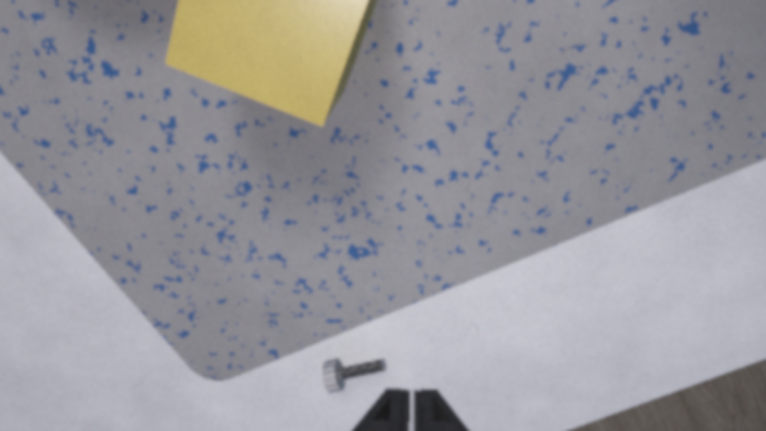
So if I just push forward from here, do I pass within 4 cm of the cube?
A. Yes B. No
B
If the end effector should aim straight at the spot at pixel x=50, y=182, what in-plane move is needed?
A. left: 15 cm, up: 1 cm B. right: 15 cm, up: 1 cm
A
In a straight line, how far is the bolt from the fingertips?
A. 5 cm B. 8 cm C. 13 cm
C
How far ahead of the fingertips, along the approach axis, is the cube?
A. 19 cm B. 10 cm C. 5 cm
C
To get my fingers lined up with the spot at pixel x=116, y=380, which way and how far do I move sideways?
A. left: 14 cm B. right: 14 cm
A
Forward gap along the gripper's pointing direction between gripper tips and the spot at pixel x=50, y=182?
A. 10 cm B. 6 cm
A
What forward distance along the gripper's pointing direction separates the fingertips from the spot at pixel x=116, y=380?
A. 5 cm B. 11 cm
B
